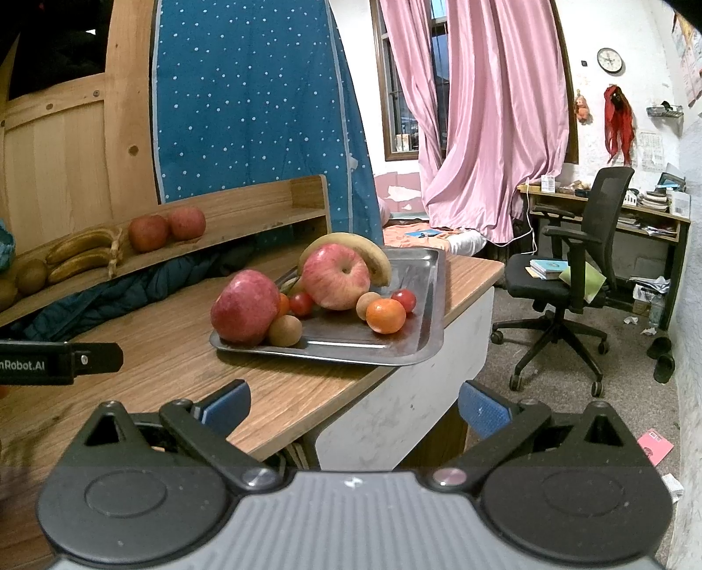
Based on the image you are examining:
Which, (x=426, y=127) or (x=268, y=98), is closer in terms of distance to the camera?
(x=268, y=98)

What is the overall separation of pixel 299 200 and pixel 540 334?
1462 millimetres

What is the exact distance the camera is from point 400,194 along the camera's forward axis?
112.61 inches

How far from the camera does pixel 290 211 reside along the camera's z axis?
0.63 m

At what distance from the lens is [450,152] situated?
2208mm

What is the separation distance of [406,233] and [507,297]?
806 millimetres

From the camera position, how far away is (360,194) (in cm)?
74.8

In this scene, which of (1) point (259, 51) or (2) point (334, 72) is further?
(2) point (334, 72)

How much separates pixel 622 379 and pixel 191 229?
5.594 ft

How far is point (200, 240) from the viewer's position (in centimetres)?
46.3

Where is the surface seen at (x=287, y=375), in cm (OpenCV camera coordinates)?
(-5.0, 5.2, 23.5)

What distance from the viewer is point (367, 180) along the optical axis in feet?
2.44

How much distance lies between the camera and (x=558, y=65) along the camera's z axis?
1434mm

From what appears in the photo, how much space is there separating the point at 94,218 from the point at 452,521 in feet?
2.00

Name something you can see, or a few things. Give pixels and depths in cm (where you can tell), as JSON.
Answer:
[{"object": "silver metal tray", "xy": [420, 307]}, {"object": "yellow banana", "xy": [373, 252], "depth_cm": 35.7}, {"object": "bright orange mandarin", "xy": [385, 316], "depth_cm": 27.0}]

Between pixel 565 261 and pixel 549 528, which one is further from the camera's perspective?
pixel 565 261

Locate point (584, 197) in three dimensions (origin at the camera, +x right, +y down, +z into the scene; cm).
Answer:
(140.4, -65.9, 154.1)

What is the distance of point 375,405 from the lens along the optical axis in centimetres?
24.5
